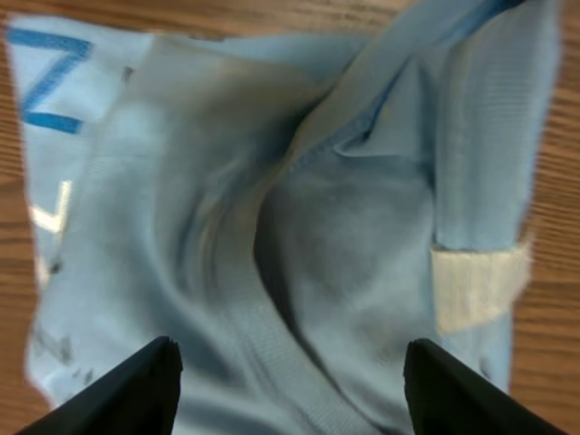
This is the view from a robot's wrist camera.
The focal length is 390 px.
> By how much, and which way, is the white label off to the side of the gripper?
right: 3.1 inches
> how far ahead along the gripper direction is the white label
2.6 inches
